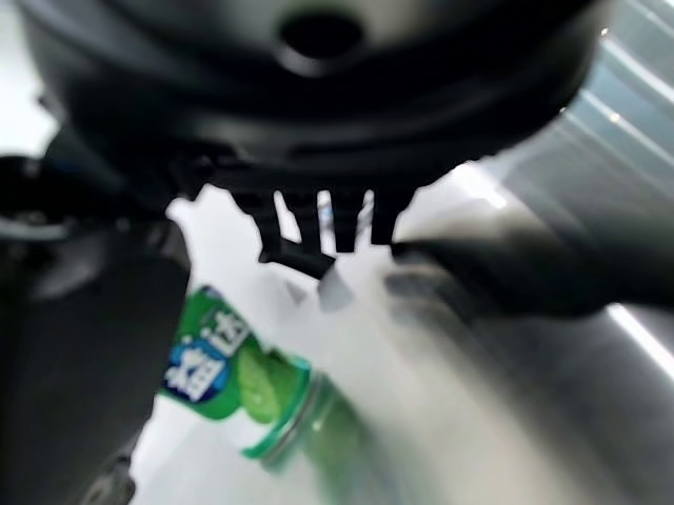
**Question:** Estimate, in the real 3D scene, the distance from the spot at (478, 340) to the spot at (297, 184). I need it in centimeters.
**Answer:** It's about 6.9 cm.

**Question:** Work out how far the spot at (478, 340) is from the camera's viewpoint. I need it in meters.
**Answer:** Approximately 0.094 m.

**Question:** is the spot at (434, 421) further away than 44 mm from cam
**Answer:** Yes

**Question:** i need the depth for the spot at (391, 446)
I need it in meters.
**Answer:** Maybe 0.100 m.

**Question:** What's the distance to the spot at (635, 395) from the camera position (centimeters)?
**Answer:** Somewhere near 6.3 cm.

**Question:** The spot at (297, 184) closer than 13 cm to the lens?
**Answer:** Yes

